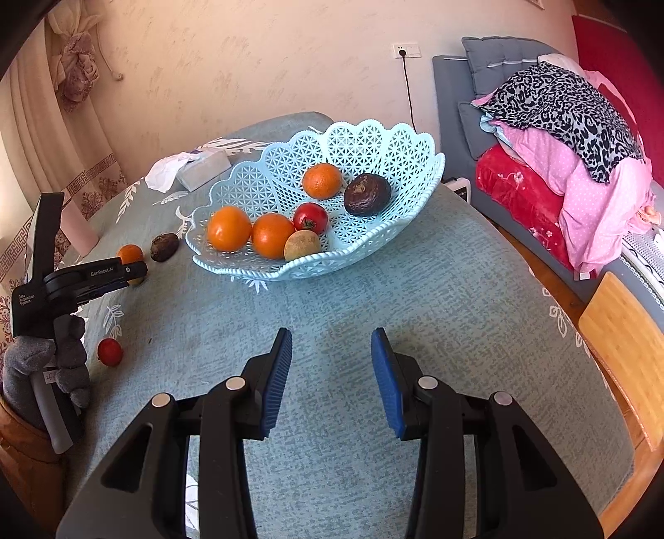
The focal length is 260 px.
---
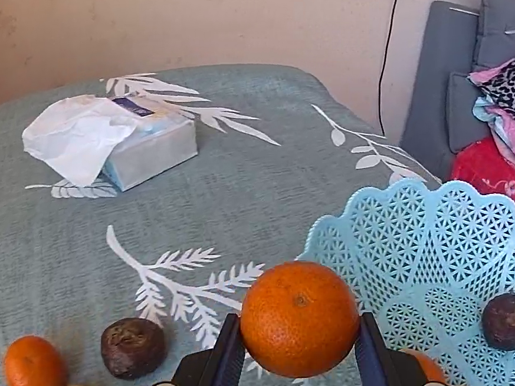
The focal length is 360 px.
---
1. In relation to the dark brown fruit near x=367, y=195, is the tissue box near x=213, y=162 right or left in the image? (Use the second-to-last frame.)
Left.
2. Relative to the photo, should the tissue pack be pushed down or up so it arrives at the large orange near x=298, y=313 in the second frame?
Down.
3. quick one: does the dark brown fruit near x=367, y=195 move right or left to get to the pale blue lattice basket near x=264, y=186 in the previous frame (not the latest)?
Left.
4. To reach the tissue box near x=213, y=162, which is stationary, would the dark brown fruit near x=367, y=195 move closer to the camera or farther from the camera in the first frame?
Farther.
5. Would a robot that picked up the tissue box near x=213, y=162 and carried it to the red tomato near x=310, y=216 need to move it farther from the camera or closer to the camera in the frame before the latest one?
Closer.
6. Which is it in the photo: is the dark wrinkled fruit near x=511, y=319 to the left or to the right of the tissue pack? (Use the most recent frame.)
Right.
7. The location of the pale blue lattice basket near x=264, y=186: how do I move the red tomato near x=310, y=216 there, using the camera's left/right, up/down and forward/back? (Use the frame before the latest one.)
5.6 cm to the left, 5.0 cm up, 6.4 cm forward.
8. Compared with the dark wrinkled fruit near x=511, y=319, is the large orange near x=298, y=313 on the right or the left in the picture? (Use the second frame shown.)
Left.
